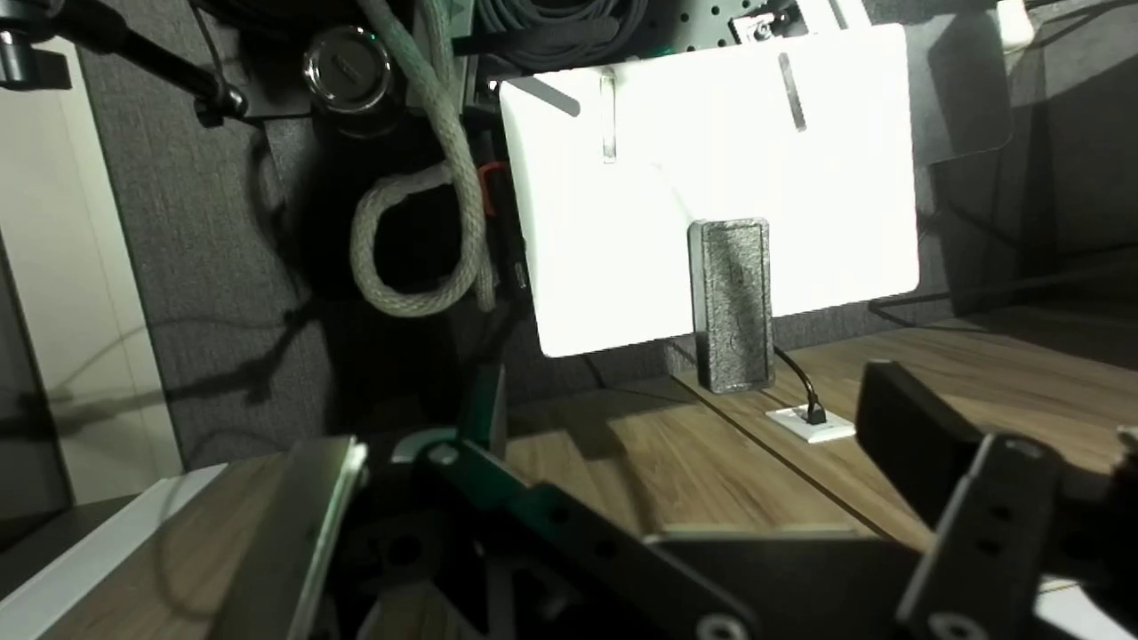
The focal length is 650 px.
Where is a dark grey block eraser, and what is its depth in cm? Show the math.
Position in the image: (729, 256)
Edges: (727, 220), (735, 390)
Size in pixels = √((735 − 727)² + (390 − 220)²) = 170 px
Physical size ≈ 12.6 cm
Distance = focal length × physical size ÷ size in pixels = 650 × 12.6 ÷ 170 = 48.2 cm
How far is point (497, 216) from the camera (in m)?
0.491
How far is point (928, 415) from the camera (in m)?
0.131
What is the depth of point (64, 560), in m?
0.937
